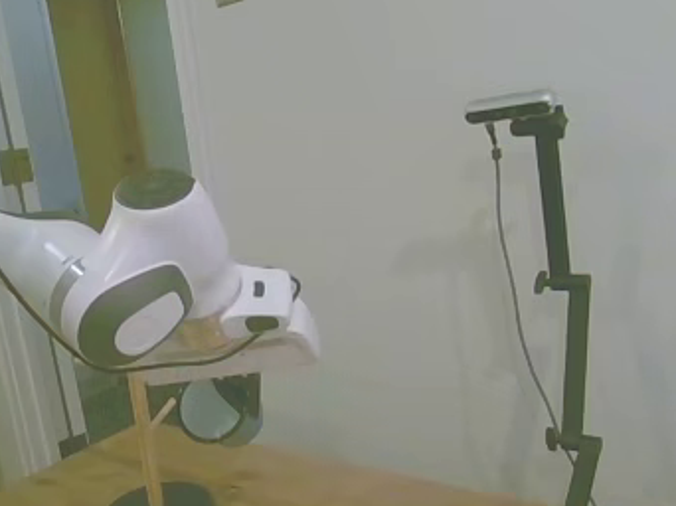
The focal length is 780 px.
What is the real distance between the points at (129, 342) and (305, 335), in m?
0.193
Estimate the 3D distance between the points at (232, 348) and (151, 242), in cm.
18.9
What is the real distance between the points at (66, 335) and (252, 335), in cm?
19.0
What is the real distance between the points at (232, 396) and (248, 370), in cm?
5.1
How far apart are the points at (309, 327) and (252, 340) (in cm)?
6.1
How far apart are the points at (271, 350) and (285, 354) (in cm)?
1.6
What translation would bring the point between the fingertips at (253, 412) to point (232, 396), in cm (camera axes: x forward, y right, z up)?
-3.9, -2.4, 2.2
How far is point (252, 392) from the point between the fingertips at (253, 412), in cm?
5.3
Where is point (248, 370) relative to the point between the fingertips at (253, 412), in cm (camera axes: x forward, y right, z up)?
-7.5, -0.6, 5.2
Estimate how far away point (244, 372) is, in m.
0.844
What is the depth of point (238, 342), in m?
0.801
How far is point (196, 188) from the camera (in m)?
0.672
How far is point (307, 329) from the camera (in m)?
0.780
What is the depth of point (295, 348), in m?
0.801
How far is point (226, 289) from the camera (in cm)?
73.0
